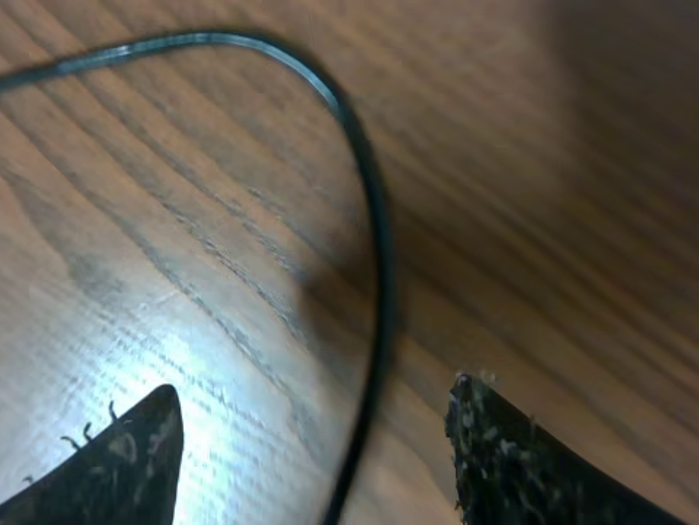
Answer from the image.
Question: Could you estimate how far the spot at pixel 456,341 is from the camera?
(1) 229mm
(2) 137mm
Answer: 2

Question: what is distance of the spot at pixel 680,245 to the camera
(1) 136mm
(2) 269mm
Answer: 1

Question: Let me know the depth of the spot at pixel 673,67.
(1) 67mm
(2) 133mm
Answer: 2

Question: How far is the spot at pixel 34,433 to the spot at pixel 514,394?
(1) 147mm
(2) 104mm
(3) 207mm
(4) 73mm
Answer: 1

